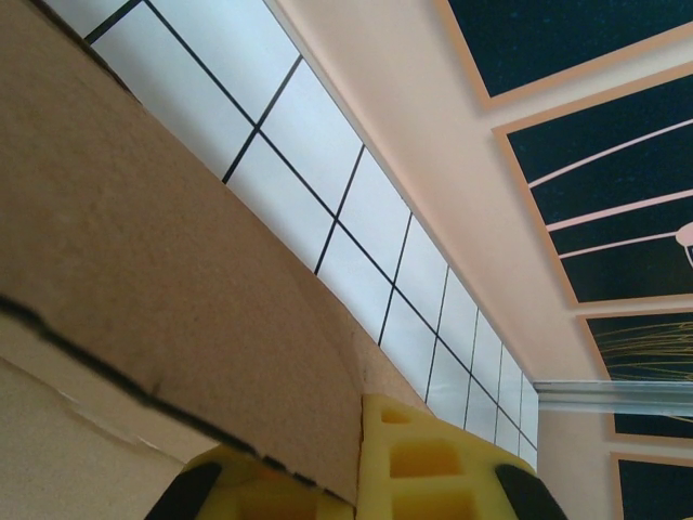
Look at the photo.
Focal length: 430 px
- Range to point [629, 62]? In millimetres, please.
- 335 millimeters.
- Tell me if point [510, 141] is beyond 600 millimeters from the camera. Return a boolean.
- False
- Estimate, in the real 3D scene, the distance from point [110, 27] to point [208, 34]. In millimetres, please.
- 68 millimeters.
- Quick one: depth of point [208, 34]? In millimetres, please.
- 281 millimeters.
